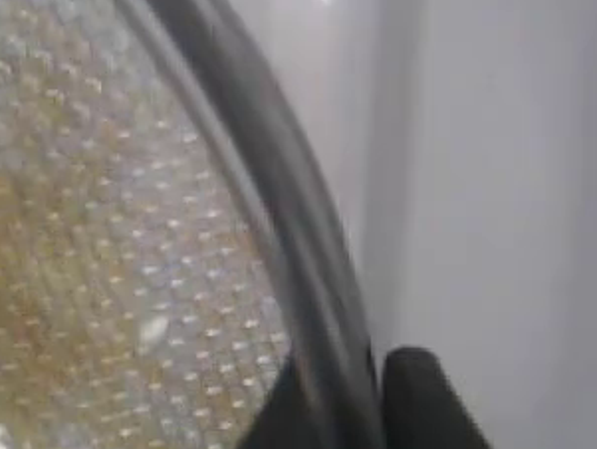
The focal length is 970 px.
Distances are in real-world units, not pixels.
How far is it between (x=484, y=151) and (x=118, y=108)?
74 mm

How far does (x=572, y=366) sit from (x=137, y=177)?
0.316ft

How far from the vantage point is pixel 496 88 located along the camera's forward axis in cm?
17.7

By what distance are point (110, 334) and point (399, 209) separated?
0.217ft

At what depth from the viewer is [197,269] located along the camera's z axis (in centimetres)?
13.7

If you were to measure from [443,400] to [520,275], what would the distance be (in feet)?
0.27

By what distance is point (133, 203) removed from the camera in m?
0.14

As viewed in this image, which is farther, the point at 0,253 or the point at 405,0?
the point at 405,0

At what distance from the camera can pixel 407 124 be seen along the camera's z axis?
7.03 inches

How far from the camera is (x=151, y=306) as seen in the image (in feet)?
0.45

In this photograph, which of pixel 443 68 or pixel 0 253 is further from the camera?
pixel 443 68

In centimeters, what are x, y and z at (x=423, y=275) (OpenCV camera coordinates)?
(2.4, 1.0, 18.9)

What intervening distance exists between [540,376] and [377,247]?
41 mm

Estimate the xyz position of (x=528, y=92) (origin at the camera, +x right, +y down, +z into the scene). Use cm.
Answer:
(4.2, -2.4, 17.6)

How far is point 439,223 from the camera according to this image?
0.19 m

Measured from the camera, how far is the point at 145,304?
13.8 centimetres

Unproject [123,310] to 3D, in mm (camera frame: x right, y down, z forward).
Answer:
(-24, 12, 139)

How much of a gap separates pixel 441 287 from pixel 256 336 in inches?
2.42

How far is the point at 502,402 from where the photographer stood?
0.630ft

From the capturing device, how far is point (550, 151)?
0.18 m

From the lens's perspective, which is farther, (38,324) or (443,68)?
(443,68)
